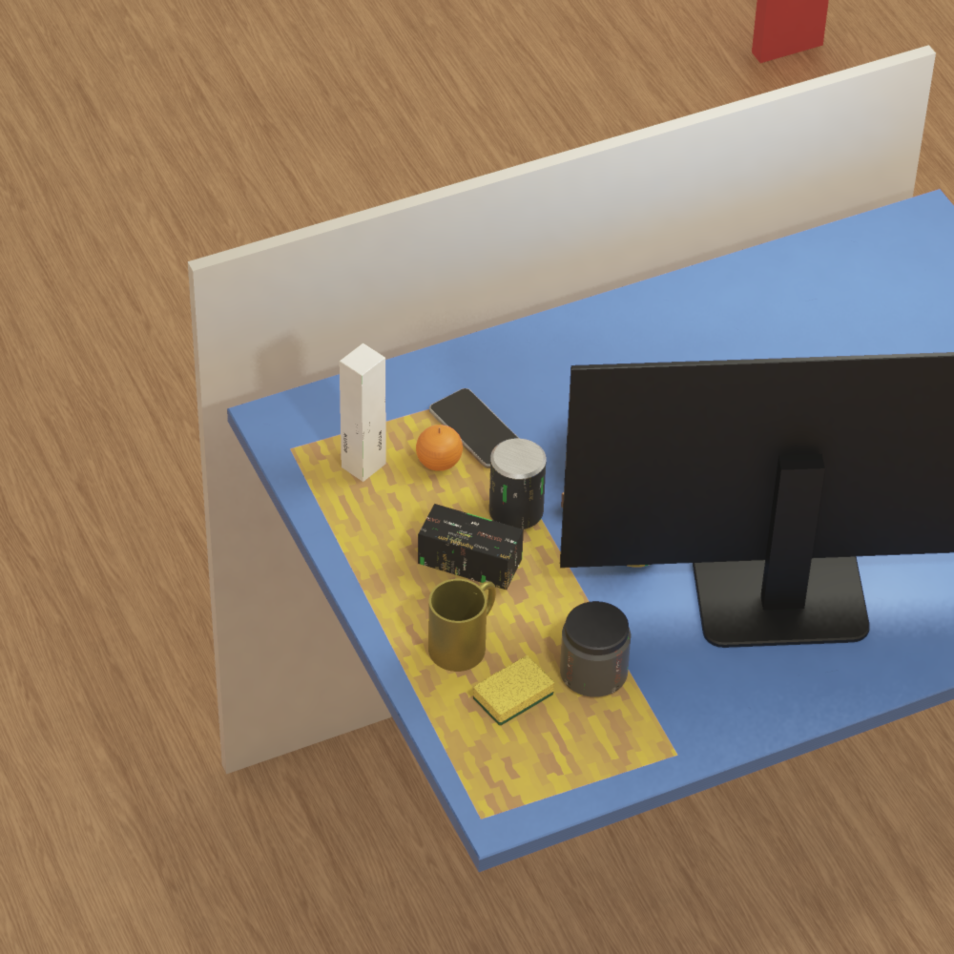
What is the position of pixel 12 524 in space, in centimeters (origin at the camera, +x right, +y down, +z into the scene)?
(-80.9, 8.2, 544.2)

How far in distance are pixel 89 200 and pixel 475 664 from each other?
2246 mm

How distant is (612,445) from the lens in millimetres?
3895

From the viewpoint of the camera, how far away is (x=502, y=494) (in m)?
4.16

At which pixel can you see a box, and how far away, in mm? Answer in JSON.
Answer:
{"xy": [470, 546], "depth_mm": 4107}

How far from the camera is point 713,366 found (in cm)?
380.4

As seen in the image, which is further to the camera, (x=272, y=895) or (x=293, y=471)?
(x=272, y=895)

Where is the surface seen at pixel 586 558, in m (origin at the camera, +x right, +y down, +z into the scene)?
(0.142, 0.106, 4.048)

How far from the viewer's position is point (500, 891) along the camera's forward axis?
194.09 inches

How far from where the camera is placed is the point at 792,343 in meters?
4.46

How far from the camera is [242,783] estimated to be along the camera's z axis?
16.620 feet

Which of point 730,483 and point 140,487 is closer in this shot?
point 730,483

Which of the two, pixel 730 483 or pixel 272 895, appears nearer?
pixel 730 483

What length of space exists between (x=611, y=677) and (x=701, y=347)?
0.66m

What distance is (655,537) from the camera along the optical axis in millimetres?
4027

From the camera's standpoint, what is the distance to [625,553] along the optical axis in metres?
4.05

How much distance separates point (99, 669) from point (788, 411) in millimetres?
1739

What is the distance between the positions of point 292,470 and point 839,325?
2.724 ft
